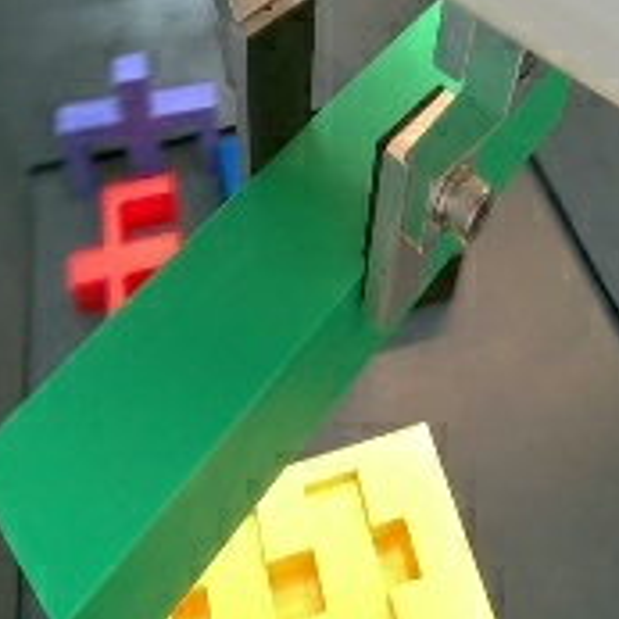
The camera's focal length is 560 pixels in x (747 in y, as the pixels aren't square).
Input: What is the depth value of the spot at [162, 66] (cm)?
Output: 62.3 centimetres
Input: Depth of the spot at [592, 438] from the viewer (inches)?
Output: 18.5 inches
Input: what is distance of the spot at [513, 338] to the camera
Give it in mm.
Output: 518 millimetres
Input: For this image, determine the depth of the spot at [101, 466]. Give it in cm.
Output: 11.7 centimetres
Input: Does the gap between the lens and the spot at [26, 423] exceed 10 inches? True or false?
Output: false
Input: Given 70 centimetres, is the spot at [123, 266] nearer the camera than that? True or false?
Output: true
